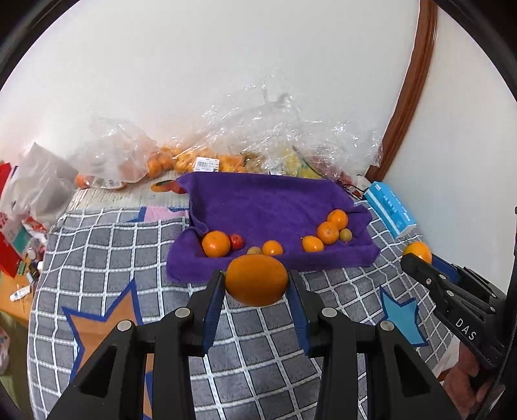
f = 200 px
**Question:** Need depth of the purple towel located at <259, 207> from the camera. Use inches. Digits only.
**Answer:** 15.0

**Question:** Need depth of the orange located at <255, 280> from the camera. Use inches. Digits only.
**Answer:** 4.1

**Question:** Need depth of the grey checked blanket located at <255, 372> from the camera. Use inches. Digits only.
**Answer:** 7.1

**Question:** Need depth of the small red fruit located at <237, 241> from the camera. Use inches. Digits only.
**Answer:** 11.6

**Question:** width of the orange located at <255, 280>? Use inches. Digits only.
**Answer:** 1.4

